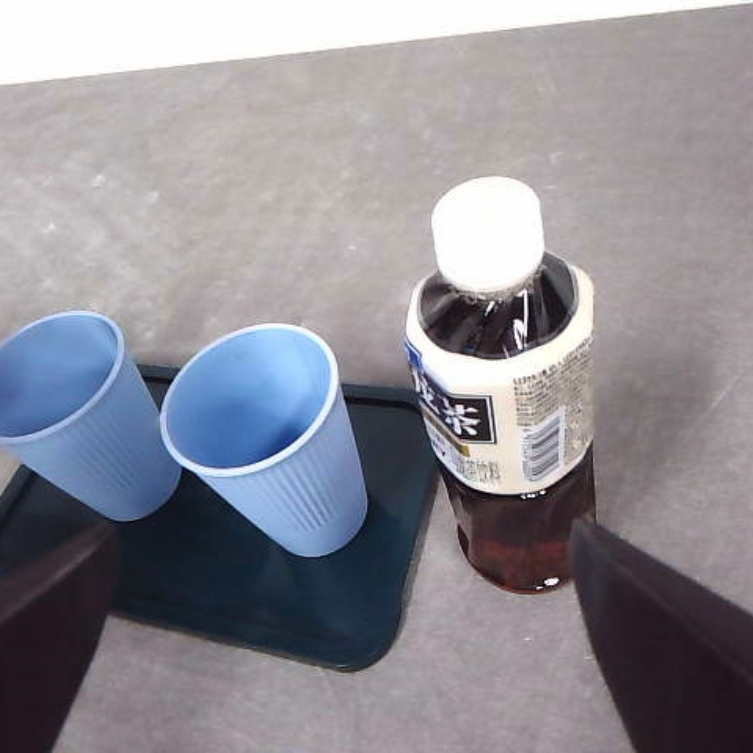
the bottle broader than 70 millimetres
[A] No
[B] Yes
[A] No
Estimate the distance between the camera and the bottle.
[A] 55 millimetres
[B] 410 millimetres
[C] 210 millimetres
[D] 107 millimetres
[C] 210 millimetres
